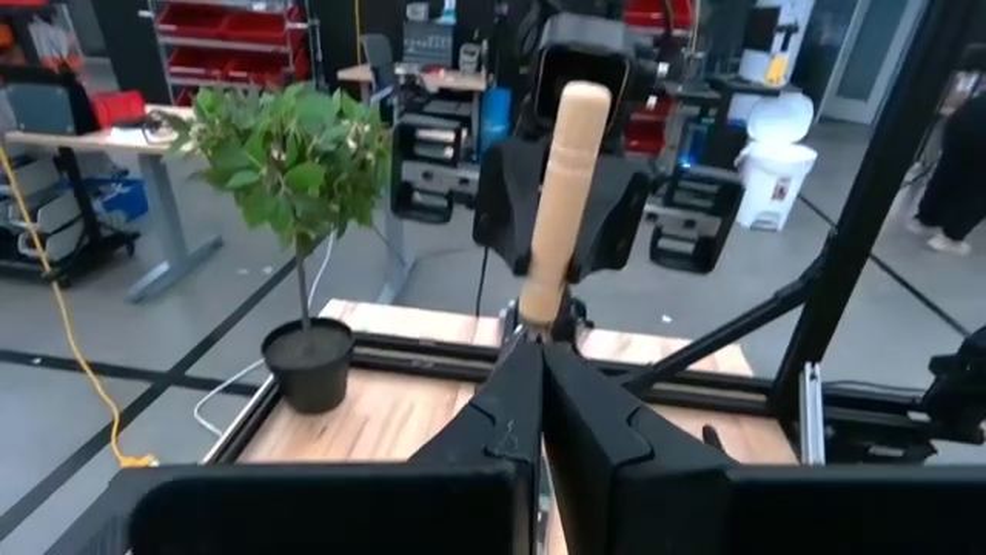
[request] To put the leafy plant where the wooden tool handle is, should it go right or left in the photo?
[reply] Right.
[request] Imagine the robot picked up the wooden tool handle and placed it at the leafy plant. Would it have moved the object closer to the camera or farther from the camera?
[reply] Farther.
[request] Would the robot find the wooden tool handle too wide for its fingers, which open to 30 millimetres? Reply YES or NO.
[reply] NO.
